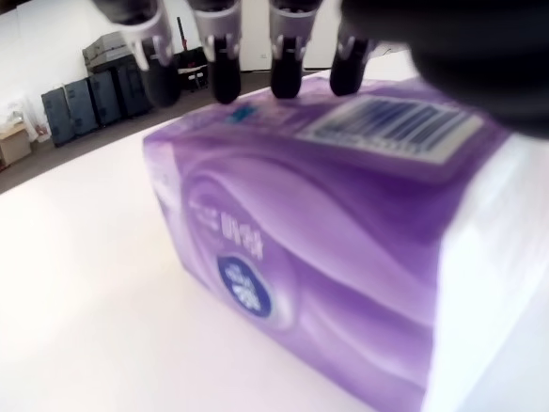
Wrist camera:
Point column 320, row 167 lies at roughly 7 cm from the camera.
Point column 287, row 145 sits 8 cm from the camera.
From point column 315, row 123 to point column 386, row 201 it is 3 cm.
